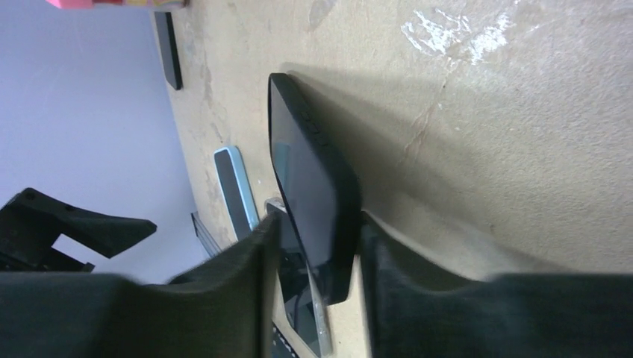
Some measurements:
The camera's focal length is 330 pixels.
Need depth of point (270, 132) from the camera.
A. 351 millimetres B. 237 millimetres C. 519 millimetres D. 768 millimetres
B
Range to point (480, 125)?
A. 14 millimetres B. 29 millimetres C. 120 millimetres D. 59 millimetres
C
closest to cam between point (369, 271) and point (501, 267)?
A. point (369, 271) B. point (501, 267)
A
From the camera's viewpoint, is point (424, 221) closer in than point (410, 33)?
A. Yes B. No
B
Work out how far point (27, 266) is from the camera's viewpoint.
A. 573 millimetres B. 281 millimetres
B
